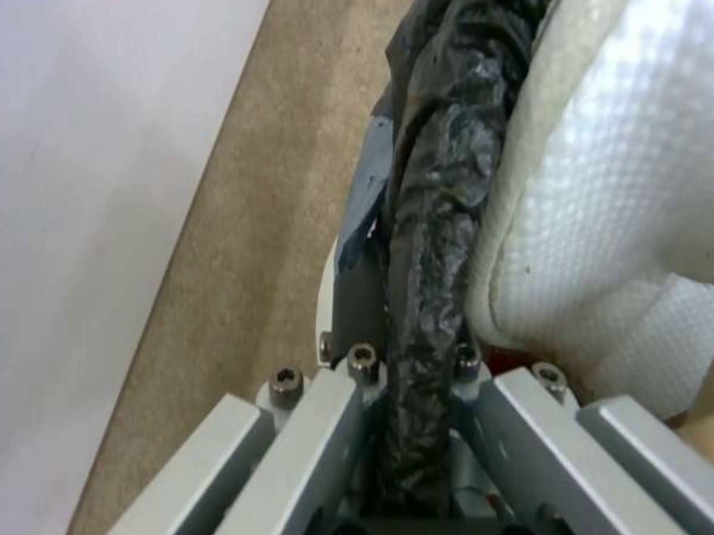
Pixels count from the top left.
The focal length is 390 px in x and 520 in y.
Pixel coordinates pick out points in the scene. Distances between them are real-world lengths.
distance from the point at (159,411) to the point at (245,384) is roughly 9.7 cm
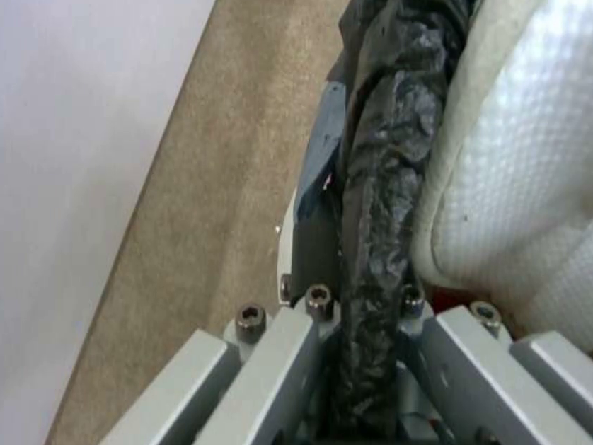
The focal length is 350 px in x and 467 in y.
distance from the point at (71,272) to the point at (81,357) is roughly 9.8 cm
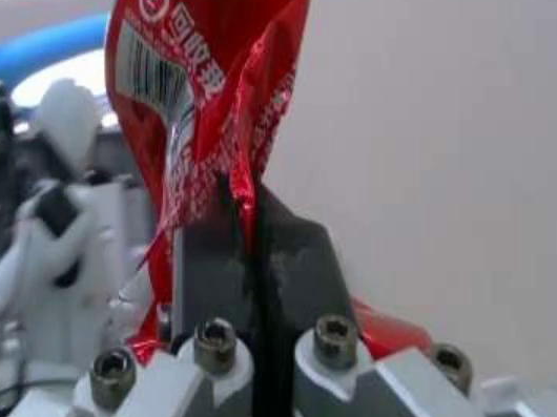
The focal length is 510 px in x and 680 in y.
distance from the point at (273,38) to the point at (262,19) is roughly 0.5 cm
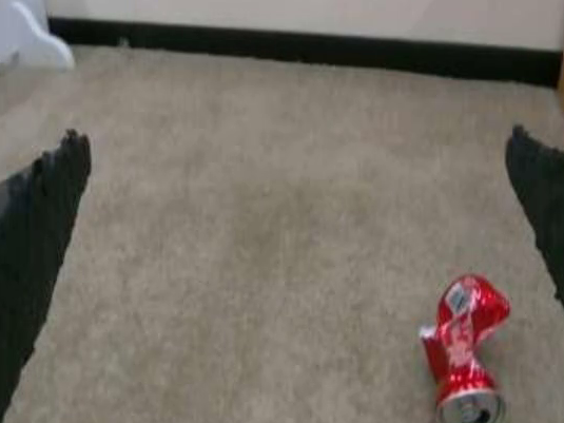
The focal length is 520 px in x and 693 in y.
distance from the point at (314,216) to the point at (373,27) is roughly 45.3 cm
